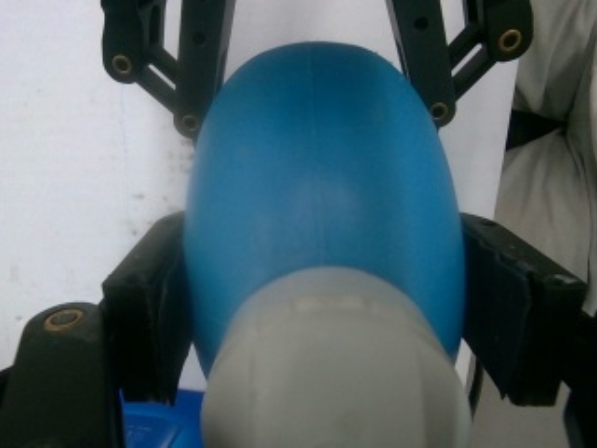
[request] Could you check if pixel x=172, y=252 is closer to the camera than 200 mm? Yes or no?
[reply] yes
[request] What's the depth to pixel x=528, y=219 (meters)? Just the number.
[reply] 0.444
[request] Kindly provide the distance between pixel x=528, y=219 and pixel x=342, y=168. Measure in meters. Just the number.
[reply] 0.439
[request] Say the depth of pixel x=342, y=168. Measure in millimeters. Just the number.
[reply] 76
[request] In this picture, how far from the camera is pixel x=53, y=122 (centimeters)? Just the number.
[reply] 32.8
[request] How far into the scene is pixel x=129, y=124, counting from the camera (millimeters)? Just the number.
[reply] 325
